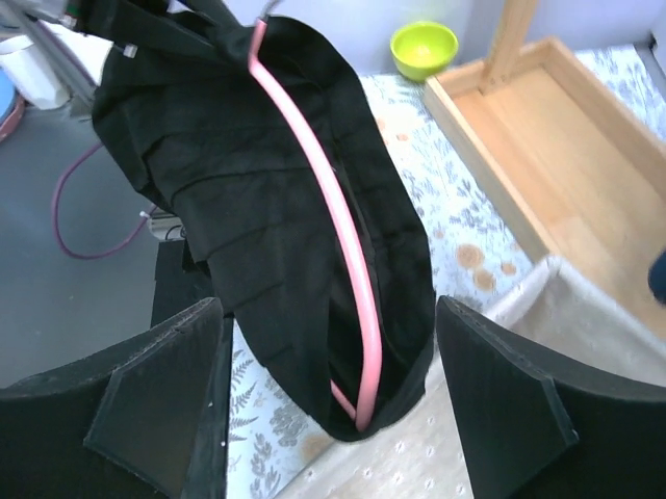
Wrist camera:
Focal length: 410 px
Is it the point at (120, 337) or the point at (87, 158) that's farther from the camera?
the point at (87, 158)

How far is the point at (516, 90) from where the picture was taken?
69.3 cm

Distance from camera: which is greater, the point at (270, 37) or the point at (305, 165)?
the point at (305, 165)

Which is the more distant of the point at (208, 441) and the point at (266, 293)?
the point at (208, 441)

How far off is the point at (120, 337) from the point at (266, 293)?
42.3 cm

